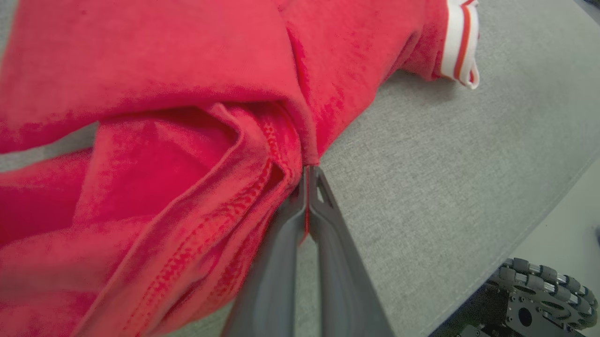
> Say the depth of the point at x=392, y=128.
Close to 0.142 m.
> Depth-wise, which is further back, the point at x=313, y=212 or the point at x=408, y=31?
The more distant is the point at x=408, y=31.
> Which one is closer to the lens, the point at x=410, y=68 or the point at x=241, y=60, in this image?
The point at x=241, y=60 is the nearer one.
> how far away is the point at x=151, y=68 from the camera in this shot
Roughly 0.083 m.
